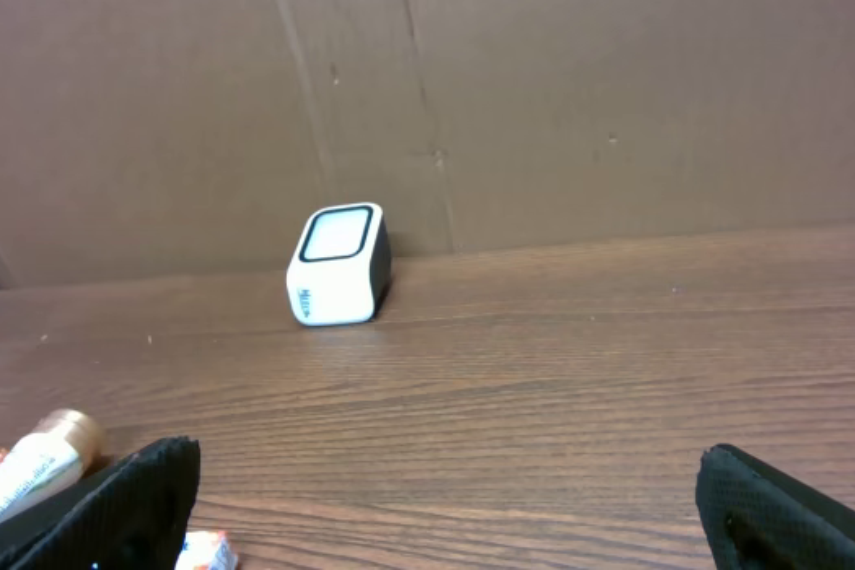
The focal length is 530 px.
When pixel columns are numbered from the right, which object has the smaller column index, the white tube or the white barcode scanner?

The white barcode scanner

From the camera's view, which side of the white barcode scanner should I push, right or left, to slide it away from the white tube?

Left

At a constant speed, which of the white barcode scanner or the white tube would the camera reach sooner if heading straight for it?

The white tube

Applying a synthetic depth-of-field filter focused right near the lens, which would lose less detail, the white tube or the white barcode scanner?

The white tube

